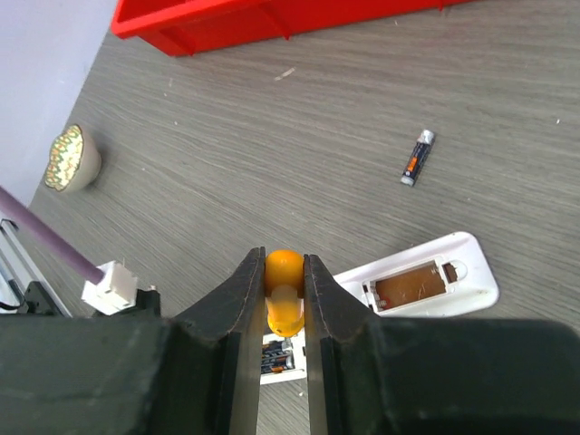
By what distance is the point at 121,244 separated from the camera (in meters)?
0.438

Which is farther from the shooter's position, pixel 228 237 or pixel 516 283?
pixel 228 237

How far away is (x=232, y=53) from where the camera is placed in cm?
40.5

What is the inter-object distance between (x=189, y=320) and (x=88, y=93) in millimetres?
633

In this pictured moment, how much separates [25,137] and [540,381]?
776mm

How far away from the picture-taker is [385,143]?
282mm

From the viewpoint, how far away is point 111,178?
48.2cm

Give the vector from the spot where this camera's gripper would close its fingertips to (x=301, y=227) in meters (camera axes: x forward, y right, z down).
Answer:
(0.156, 0.011, -0.009)

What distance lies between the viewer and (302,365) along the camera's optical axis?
0.257 m

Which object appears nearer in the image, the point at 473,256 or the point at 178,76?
the point at 473,256

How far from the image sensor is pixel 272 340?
0.279 meters

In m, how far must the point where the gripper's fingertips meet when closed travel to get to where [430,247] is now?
0.123

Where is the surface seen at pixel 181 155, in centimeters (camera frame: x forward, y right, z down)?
(41.3, -12.8, -7.2)

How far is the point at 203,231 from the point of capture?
36.7cm

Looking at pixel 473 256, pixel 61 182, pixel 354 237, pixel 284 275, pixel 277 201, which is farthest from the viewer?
pixel 61 182

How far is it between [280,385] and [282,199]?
156mm

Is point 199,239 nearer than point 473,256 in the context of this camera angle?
No

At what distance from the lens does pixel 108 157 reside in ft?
1.641

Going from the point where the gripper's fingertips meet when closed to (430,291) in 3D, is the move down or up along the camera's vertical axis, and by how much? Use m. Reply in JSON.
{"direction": "down", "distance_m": 0.030}

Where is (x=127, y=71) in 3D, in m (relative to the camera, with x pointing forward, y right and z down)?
(0.526, -0.245, -0.218)

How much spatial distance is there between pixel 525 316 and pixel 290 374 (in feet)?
0.524

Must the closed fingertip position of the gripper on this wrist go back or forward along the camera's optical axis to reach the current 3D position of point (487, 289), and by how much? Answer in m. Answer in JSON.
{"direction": "forward", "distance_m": 0.057}

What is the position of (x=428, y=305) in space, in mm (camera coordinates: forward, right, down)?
(221, 86, 56)

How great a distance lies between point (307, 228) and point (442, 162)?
117 millimetres

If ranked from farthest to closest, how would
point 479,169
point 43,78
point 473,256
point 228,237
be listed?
point 43,78, point 228,237, point 479,169, point 473,256

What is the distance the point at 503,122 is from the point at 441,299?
5.04 inches

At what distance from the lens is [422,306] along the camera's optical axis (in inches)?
8.76
